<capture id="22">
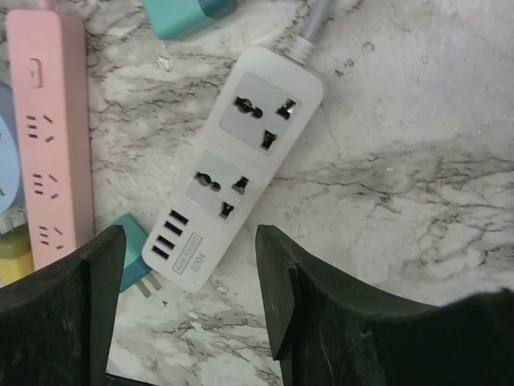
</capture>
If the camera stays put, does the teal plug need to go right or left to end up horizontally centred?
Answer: right
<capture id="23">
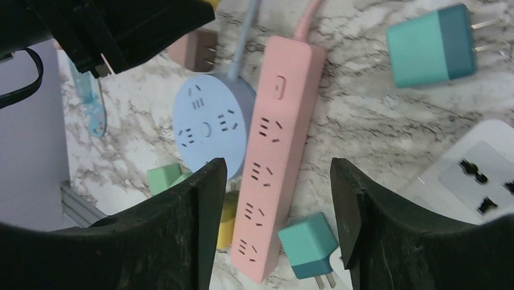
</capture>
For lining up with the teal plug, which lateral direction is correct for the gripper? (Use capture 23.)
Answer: right
